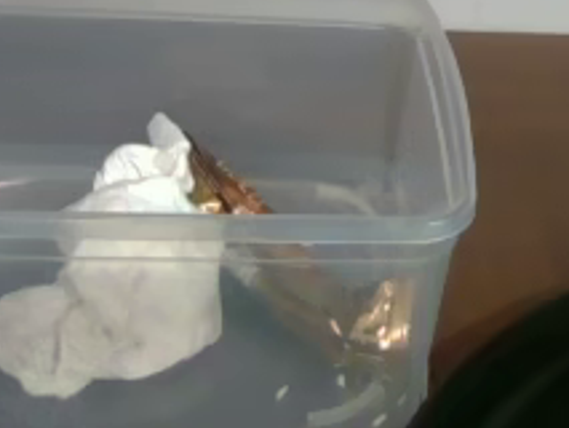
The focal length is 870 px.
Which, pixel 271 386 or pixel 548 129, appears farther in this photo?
pixel 548 129

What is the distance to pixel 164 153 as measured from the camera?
0.367 metres

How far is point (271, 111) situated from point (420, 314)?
0.190 metres

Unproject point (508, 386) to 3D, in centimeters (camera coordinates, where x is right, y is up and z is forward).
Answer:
(8.4, -6.4, 31.9)

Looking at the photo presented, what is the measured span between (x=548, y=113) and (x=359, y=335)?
0.302 metres

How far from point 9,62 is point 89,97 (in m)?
0.038

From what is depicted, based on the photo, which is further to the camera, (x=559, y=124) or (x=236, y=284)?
(x=559, y=124)

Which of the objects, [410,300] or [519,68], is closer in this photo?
[410,300]

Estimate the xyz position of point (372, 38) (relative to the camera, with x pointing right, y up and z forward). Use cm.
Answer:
(4.1, 8.1, 39.8)

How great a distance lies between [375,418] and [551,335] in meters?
0.083

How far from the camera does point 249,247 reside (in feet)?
0.810

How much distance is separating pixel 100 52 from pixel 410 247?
22.8 cm

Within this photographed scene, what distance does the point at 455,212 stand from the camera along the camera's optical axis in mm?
248

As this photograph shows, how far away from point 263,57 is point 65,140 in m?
0.108

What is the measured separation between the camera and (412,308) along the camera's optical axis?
0.263 metres

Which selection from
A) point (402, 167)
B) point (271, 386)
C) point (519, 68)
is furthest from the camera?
point (519, 68)

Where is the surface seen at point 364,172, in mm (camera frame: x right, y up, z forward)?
(42, 21, 440)

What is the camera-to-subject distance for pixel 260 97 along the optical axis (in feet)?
1.399

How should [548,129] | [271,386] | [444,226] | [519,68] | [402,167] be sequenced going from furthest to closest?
1. [519,68]
2. [548,129]
3. [402,167]
4. [271,386]
5. [444,226]

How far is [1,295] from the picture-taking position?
0.264m

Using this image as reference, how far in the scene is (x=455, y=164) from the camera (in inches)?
10.62

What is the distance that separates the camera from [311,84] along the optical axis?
42.0cm

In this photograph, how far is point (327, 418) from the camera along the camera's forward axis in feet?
0.974
